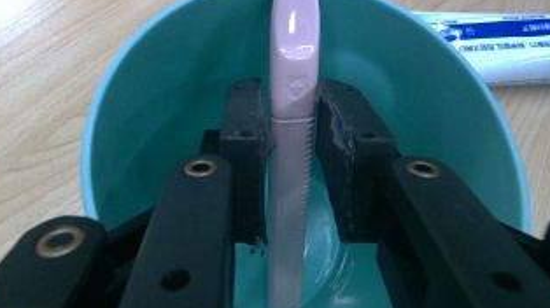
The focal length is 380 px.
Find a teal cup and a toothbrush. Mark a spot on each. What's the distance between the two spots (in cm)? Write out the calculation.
Teal cup: pixel (197, 49), depth ≈ 9.4 cm
Toothbrush: pixel (295, 16), depth ≈ 8.6 cm
Offset across the image ≈ 2.4 cm
Depth offset = 9.4 - 8.6 = 0.8 cm
Total distance = sqrt(offset across the image^2 + depth offset^2) = sqrt(2.4^2 + 0.8^2) = 2.5 cm
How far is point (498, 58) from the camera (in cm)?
19.5
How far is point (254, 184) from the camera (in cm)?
7.7
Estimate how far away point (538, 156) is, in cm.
19.8
